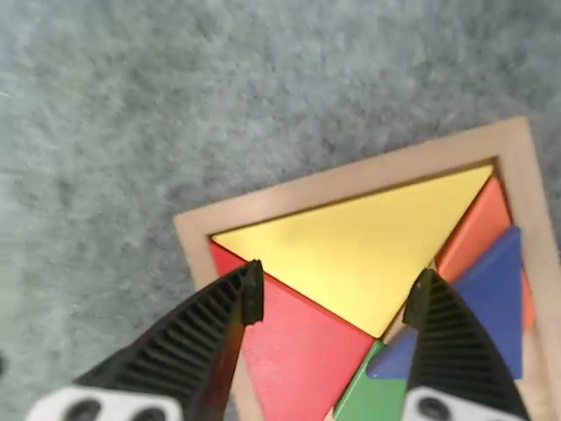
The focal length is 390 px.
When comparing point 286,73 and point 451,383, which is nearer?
point 451,383

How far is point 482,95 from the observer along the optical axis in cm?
12.9

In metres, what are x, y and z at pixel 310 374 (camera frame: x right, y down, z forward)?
(0.008, 0.060, 0.145)

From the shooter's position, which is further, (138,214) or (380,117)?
(138,214)

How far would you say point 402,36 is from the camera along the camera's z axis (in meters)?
0.131

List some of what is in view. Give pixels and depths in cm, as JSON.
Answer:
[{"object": "red triangle", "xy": [299, 346], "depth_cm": 14.4}, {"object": "square wooden tray", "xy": [351, 180], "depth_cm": 13.2}, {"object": "yellow triangle", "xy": [368, 242], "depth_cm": 13.4}]

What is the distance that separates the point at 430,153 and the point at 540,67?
0.142ft

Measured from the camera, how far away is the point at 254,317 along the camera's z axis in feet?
0.379

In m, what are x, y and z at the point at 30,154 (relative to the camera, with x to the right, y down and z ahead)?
(-0.107, -0.023, 0.163)

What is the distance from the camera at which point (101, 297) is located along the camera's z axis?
0.547 ft

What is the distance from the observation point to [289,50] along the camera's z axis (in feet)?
0.453

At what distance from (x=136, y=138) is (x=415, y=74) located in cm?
10.5

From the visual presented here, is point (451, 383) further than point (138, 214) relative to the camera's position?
No

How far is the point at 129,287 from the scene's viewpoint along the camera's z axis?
0.537ft

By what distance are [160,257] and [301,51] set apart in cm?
9.5

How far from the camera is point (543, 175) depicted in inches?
5.12

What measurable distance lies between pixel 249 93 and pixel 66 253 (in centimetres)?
10.2

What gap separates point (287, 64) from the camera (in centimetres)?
13.9
